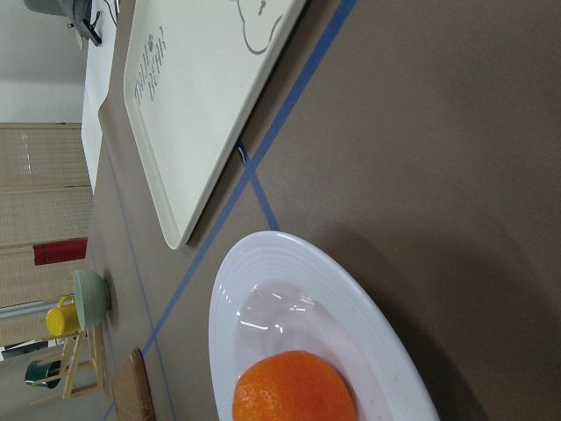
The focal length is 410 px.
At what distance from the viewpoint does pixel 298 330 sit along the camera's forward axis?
0.247 metres

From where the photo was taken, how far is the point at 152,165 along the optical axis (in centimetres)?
49.5

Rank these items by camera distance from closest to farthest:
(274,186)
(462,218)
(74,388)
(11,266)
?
(462,218) < (274,186) < (74,388) < (11,266)

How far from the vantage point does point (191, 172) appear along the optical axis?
401mm

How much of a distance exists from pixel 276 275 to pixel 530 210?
0.447 ft

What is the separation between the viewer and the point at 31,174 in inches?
82.37

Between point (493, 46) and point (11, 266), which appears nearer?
point (493, 46)

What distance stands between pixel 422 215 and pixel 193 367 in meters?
0.376

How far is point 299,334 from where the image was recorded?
0.247 meters

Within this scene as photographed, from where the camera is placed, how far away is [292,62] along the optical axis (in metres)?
0.250

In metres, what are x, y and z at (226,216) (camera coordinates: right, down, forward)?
(-0.048, 0.006, 0.350)

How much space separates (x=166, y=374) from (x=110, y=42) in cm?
91.4

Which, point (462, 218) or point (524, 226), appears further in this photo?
point (462, 218)

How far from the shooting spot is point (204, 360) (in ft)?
1.424

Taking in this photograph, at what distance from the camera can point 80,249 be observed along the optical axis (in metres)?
1.270

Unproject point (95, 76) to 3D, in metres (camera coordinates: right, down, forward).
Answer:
(-0.608, -0.432, 1.321)

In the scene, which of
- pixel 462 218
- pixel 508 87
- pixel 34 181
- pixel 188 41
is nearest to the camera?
pixel 508 87

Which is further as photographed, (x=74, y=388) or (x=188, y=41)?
(x=74, y=388)

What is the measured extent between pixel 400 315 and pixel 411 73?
0.374 feet

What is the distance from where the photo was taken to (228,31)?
309 millimetres

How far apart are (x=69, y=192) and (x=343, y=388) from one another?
2254 millimetres

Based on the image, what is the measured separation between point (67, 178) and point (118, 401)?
65.67 inches

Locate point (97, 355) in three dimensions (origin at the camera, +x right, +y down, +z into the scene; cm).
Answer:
(-48.3, 38.5, 106.3)
